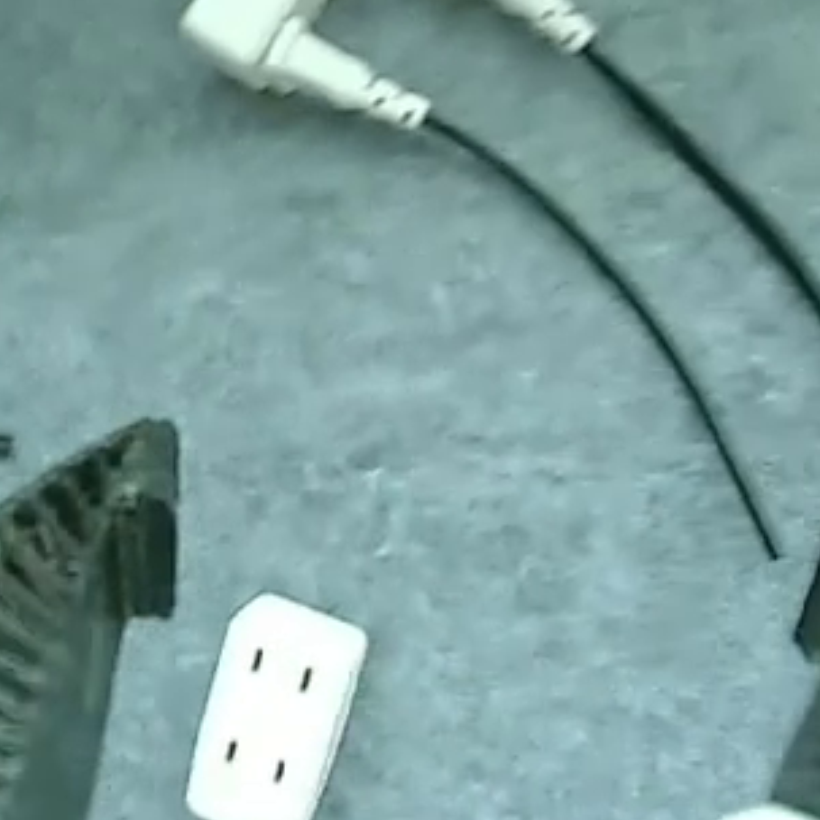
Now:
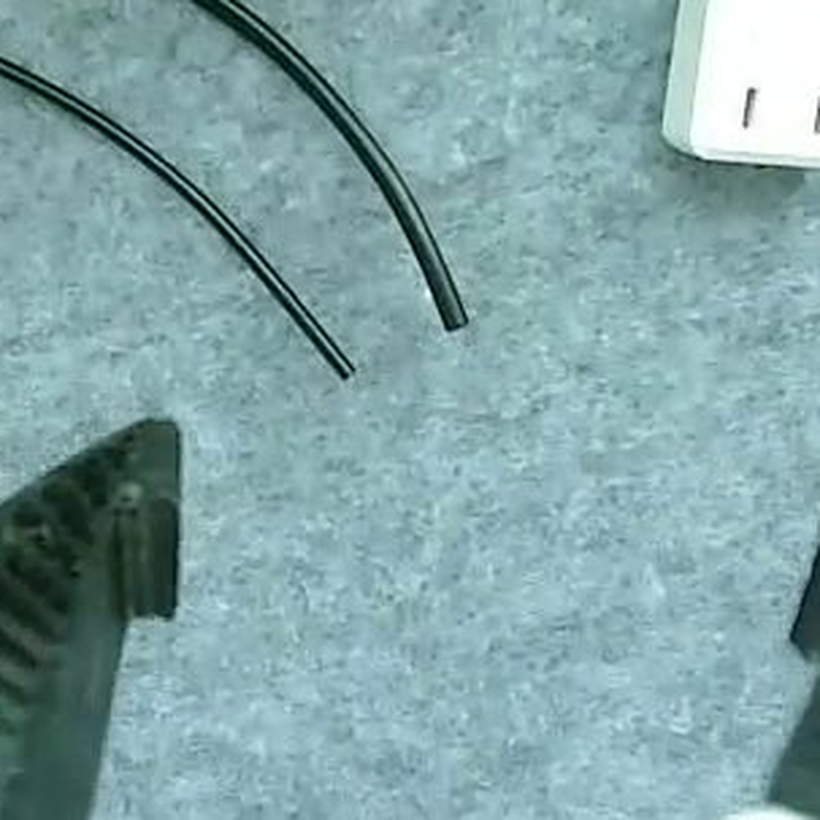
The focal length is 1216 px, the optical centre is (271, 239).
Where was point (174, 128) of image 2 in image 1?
[679, 305]
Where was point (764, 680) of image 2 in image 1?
out of view
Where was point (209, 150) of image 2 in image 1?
[704, 332]
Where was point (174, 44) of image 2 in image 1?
[705, 240]
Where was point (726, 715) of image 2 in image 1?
out of view
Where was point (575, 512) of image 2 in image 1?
out of view
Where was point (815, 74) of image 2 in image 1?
out of view
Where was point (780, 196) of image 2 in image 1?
out of view
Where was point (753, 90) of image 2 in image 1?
out of view
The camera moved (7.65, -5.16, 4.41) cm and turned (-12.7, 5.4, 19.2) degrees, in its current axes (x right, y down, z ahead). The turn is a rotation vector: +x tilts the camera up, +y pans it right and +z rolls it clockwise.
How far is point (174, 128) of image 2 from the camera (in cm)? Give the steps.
Same point in image 1: (679, 305)
Lens distortion: small
With the camera's turn undone = (679, 305) rotated by (12.7, -5.4, -19.2) degrees = (519, -80)
Disparity in x = 519 - 174 = 345 px
Pixels from centre = 519 - 271 = 248 px
Depth = (focal length * move right - pixels from centre * move ahead) / disparity = (1216 * 7.65 - 248 * 4.41) / 345 = (9302.4 - 1093.68) / 345 = 8208.72 / 345 = 23.8 cm
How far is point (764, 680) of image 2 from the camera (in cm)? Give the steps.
Same point in image 1: out of view, so can't triangulate
Depth: about 24.6 cm
